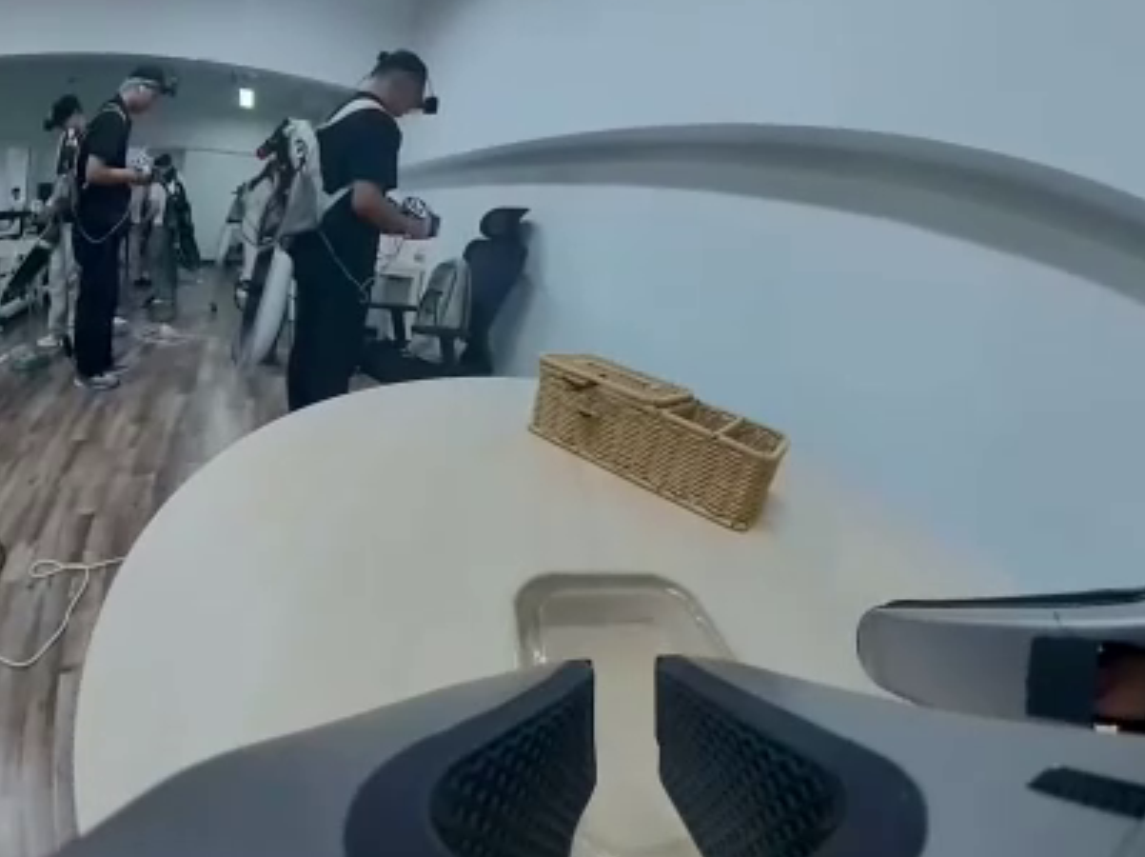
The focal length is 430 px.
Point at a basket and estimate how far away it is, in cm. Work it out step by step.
Location: (661, 441)
Endpoints: (539, 383), (770, 488)
Size in the image = sqrt((770 - 539)^2 + (488 - 383)^2) = 254 px
Actual size ≈ 29.3 cm
Depth = focal length * actual size / size in the image = 430 * 29.3 / 254 = 49.6 cm
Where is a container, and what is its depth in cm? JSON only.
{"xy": [615, 612], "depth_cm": 24.2}
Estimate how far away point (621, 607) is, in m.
0.243
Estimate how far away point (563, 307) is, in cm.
178.4
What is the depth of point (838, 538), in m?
0.483
